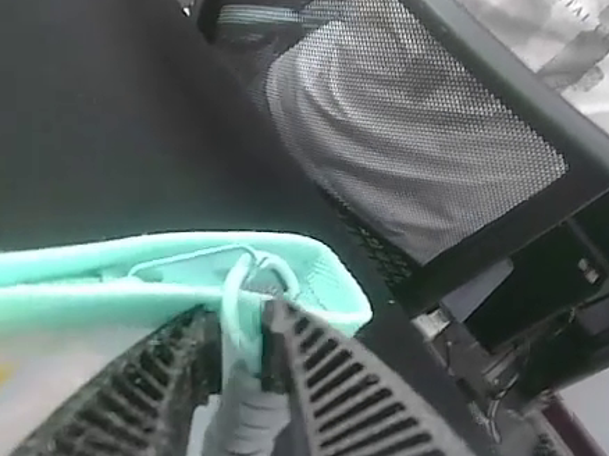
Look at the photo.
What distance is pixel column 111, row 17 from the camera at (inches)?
20.7in

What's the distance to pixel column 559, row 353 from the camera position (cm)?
136.3cm

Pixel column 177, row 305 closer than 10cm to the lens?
No

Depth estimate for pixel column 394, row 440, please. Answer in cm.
9.2cm

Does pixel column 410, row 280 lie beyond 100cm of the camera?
No

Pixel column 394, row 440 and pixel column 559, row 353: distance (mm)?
1395mm

